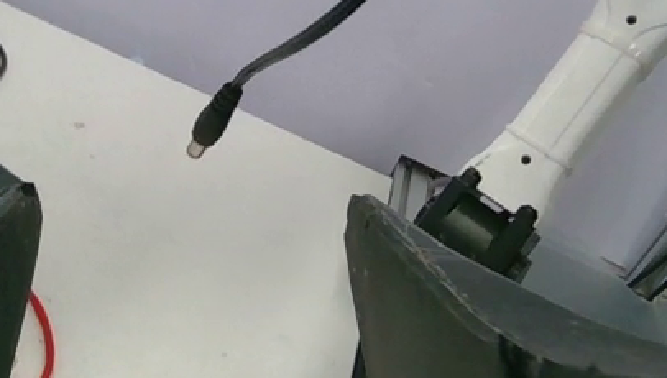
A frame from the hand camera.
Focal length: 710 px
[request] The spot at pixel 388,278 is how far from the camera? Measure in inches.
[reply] 4.5
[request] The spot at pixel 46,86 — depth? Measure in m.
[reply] 0.705
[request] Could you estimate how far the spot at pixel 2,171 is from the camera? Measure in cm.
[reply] 53.4
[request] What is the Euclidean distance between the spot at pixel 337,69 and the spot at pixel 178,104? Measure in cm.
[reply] 19.4
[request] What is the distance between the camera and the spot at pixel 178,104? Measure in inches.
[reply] 31.0
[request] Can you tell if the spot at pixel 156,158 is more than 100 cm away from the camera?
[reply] no
